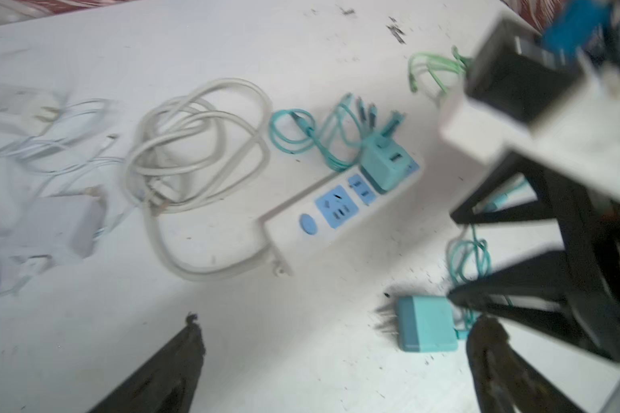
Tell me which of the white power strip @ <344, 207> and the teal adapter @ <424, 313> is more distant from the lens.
white power strip
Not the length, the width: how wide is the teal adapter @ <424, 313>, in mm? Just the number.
47
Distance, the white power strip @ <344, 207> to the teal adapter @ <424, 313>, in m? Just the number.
0.113
